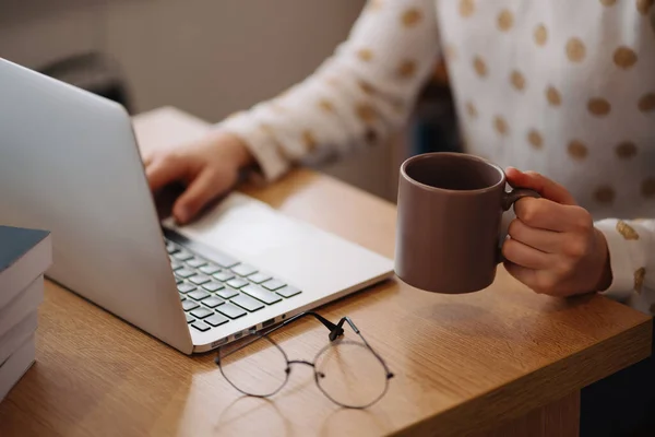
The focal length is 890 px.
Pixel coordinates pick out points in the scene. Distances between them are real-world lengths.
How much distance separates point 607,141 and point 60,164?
0.64 m

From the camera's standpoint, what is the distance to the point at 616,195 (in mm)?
1099

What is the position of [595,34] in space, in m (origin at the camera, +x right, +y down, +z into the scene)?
(0.31, -0.21, 1.03)

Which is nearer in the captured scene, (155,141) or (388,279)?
(388,279)

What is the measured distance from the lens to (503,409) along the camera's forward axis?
72cm

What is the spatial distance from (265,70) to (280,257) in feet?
4.66

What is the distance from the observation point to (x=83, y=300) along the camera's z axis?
2.85 feet

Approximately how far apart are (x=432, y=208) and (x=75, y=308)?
0.36 meters

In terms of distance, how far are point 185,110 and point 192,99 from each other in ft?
0.11

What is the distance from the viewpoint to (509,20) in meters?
1.15

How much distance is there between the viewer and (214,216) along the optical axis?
104 cm

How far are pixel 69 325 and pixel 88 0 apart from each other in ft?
3.93

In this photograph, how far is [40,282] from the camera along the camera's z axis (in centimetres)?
75

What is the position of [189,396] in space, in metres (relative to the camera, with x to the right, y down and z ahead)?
(-0.11, 0.14, 0.71)

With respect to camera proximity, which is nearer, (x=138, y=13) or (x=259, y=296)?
(x=259, y=296)

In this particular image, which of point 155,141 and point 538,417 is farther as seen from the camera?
point 155,141

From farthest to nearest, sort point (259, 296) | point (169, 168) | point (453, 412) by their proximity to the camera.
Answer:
point (169, 168) > point (259, 296) > point (453, 412)

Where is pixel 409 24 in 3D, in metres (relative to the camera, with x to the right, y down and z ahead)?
(0.12, -0.27, 1.25)

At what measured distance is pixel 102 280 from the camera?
817 millimetres

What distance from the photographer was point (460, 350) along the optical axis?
77 cm

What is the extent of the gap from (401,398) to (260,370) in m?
0.12

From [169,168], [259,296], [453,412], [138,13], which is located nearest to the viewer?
[453,412]

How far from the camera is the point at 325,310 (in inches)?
33.0
